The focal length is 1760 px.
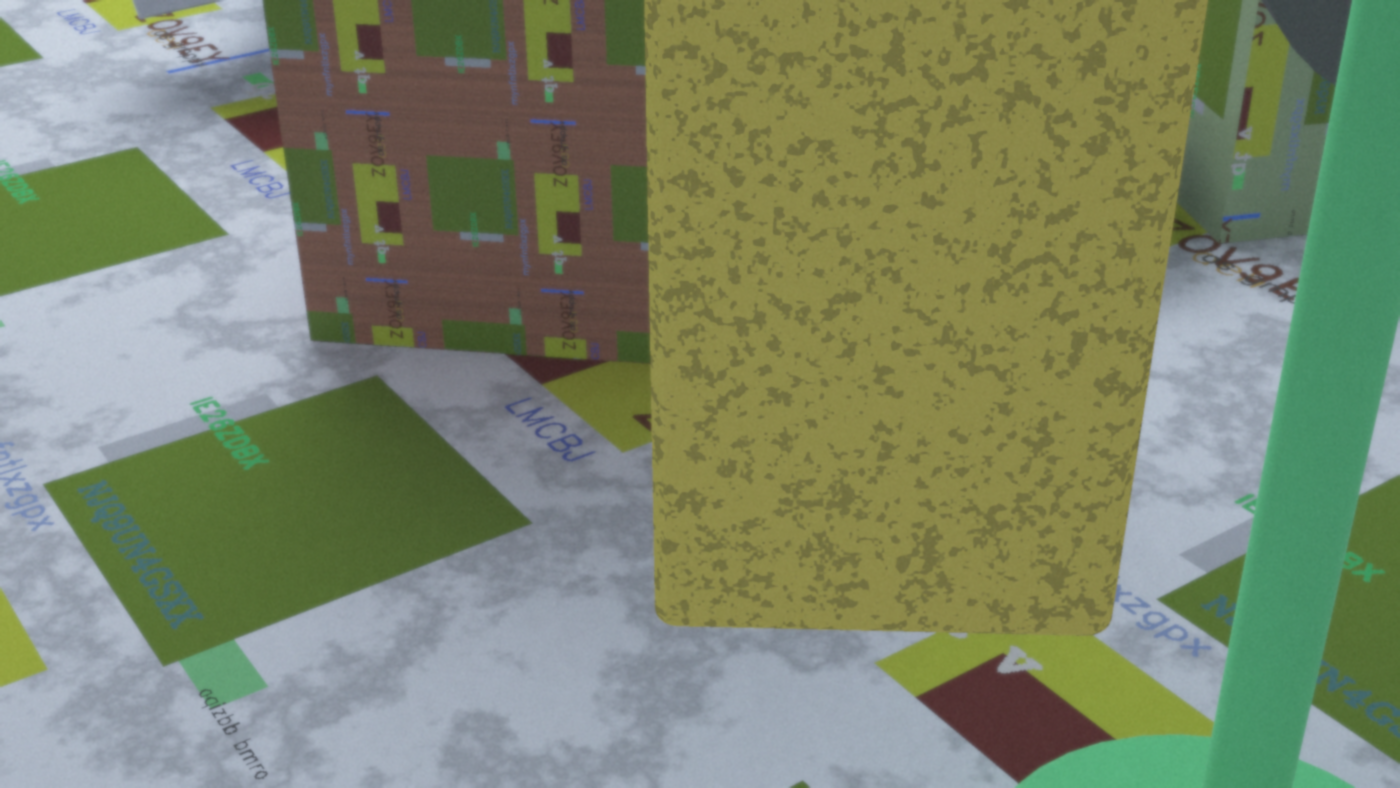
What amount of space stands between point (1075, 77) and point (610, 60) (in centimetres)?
47.8

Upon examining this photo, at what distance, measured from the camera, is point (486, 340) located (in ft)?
2.495

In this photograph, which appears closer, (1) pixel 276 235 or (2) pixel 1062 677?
(2) pixel 1062 677

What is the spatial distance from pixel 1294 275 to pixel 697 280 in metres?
0.645

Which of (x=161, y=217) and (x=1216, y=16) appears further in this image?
(x=161, y=217)

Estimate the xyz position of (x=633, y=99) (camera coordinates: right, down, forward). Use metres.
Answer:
(-0.026, -0.116, 0.693)

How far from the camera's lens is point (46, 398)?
2.412 feet

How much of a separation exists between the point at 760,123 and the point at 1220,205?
0.662 m

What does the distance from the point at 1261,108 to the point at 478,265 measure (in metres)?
0.368

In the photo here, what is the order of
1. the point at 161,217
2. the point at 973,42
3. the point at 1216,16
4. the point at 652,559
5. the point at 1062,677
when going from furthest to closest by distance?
the point at 161,217
the point at 1216,16
the point at 652,559
the point at 1062,677
the point at 973,42

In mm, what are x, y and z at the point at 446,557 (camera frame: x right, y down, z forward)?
(-92, 59, 639)

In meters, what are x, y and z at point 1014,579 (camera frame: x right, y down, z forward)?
(0.047, 0.028, 0.264)

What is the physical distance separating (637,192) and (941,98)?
49.4 centimetres

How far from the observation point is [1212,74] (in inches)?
32.87

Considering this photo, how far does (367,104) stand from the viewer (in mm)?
710

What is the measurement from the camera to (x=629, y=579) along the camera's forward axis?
627 millimetres

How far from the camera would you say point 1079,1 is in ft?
0.714

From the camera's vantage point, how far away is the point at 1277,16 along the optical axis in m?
0.473

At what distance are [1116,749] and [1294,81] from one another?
1.323 feet

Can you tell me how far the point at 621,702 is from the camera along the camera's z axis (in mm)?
571

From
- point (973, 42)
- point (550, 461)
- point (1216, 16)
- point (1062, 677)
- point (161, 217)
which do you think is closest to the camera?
point (973, 42)

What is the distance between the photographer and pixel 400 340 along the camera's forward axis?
76.7 cm

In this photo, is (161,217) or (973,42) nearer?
(973,42)
